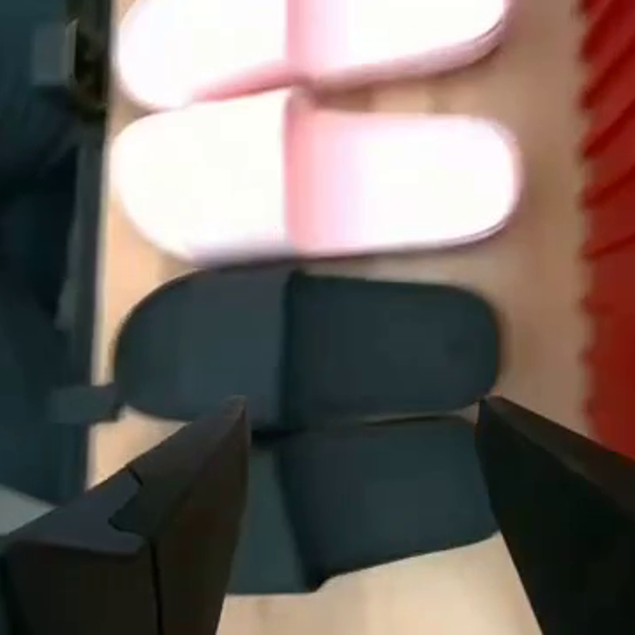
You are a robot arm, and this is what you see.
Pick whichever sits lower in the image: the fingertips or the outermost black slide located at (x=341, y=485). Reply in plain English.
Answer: The outermost black slide located at (x=341, y=485) is lower in the image.
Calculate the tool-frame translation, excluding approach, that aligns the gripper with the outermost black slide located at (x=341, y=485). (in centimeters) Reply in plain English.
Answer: The in-plane displacement from the gripper axis to the outermost black slide located at (x=341, y=485) amounts to 0.7 cm to the right and 14.2 cm down.
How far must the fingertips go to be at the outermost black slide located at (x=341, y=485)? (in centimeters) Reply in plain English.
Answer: The distance from the fingertips to the outermost black slide located at (x=341, y=485) is 22.1 cm.
